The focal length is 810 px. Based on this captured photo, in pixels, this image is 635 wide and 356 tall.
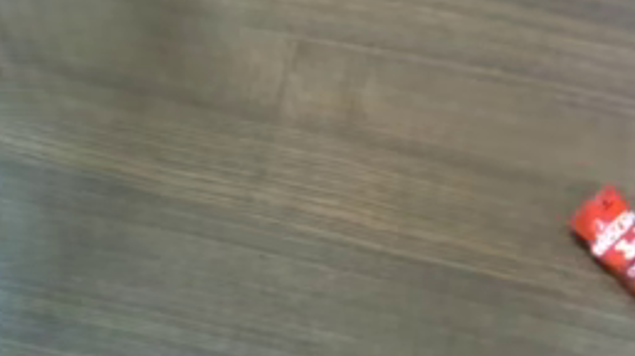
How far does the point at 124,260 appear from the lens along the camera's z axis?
36.4cm

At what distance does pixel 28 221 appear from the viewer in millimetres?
362

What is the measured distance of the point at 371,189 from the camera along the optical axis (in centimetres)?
40.1

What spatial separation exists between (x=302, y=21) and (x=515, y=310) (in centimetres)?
17.9

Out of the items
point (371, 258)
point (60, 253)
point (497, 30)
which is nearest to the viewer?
point (60, 253)

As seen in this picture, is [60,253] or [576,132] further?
[576,132]

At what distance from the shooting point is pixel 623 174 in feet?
1.407

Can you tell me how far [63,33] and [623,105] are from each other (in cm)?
28.8

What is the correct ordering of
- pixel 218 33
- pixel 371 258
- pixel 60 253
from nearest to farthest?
pixel 60 253 → pixel 371 258 → pixel 218 33

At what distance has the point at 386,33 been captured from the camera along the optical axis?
1.441 ft

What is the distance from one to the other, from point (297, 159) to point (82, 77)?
11.6 cm

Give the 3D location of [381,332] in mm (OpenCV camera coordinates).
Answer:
(28, 71, 373)

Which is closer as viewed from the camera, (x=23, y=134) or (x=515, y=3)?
(x=23, y=134)

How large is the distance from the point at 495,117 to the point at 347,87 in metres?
0.075

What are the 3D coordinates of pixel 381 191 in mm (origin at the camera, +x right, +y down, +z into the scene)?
(29, 7, 402)

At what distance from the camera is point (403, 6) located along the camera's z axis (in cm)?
44.8

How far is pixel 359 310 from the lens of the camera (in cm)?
37.5

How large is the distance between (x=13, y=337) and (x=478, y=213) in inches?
8.94

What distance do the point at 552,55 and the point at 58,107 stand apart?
256 millimetres

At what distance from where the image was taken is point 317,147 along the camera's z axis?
1.329 feet

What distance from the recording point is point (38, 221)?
0.363 meters

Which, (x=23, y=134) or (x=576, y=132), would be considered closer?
(x=23, y=134)

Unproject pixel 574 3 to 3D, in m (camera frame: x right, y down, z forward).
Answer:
(0.132, -0.091, 0.467)
